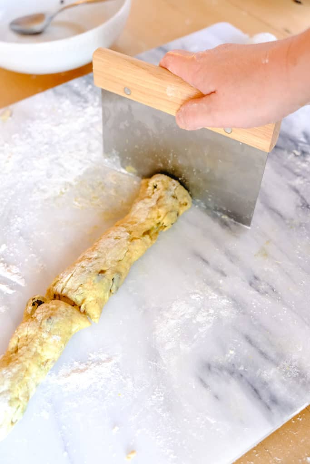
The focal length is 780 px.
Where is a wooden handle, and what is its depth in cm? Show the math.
Pixel: (163, 93)
Opposite edges: (92, 59), (275, 142)
Span in the image = sqrt((275 - 92)^2 + (142 - 59)^2) = 201 px
Physical span: about 14.6 cm
Distance from the camera = focal length * physical span / span in the image = 780 * 14.6 / 201 = 56.7 cm
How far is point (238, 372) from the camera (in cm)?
52.4
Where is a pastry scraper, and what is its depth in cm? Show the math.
Pixel: (172, 146)
Opposite edges: (94, 76), (257, 194)
Span in the image = sqrt((257 - 94)^2 + (194 - 76)^2) = 201 px
Physical span: about 15.1 cm
Distance from the camera = focal length * physical span / span in the image = 780 * 15.1 / 201 = 58.6 cm
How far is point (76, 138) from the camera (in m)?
0.666
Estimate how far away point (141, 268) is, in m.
0.575
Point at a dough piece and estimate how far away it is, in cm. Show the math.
Pixel: (120, 246)
Opposite edges: (70, 302), (179, 184)
Span in the image = sqrt((179 - 70)^2 + (302 - 184)^2) = 161 px
Physical span: about 11.5 cm
Distance from the camera = focal length * physical span / span in the image = 780 * 11.5 / 161 = 55.7 cm
